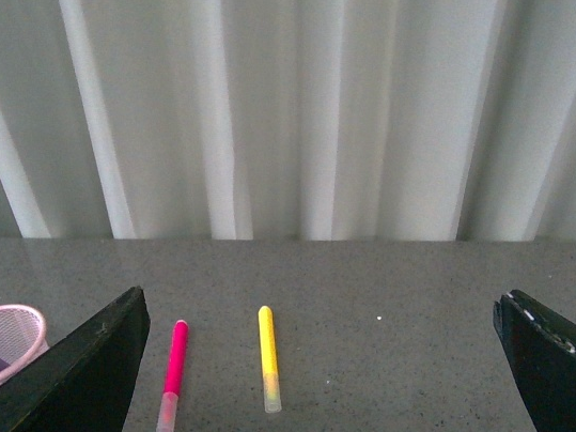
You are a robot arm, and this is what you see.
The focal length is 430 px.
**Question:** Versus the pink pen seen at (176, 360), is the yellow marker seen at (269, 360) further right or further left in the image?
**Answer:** Right

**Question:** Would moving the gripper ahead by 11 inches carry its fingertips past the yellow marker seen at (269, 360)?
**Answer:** Yes

